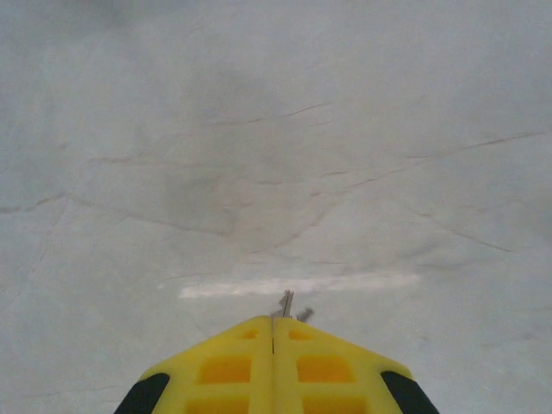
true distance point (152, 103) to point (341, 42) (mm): 69
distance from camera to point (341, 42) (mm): 117
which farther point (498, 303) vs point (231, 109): point (498, 303)
